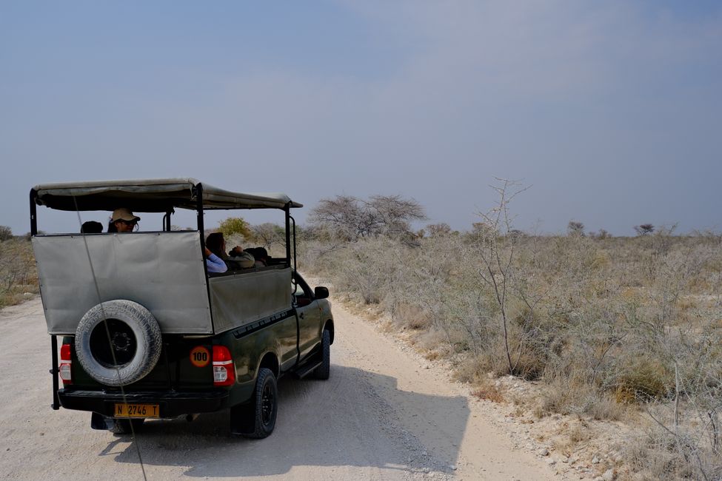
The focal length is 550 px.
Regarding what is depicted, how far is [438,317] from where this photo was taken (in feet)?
32.2

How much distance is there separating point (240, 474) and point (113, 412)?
1.19 meters

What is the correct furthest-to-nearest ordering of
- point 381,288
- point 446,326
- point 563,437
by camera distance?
point 381,288 → point 446,326 → point 563,437

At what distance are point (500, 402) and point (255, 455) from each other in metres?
3.13

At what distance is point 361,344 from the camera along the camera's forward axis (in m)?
10.1

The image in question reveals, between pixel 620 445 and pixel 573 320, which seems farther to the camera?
pixel 573 320

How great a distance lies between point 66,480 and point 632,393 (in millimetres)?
5665

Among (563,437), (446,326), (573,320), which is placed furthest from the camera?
(446,326)

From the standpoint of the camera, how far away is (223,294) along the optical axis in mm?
4750

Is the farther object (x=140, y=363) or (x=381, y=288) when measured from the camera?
(x=381, y=288)

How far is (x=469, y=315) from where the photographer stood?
26.6ft

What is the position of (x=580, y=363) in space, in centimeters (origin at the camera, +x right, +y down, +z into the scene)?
(260, 146, 652)

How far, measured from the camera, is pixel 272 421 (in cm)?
545

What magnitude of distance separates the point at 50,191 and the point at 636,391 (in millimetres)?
6184

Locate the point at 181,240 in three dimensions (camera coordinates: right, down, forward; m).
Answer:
(-1.45, 0.00, 4.44)

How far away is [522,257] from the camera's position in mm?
11414

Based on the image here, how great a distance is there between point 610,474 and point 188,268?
387 cm

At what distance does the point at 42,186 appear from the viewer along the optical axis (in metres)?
4.77

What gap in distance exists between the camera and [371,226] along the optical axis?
1101 inches

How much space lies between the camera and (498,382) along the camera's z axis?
7.20 meters

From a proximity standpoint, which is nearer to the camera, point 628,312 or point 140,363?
point 140,363

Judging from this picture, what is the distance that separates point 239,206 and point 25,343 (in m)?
6.20

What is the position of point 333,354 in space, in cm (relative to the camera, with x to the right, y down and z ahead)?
(-46, 192, 922)
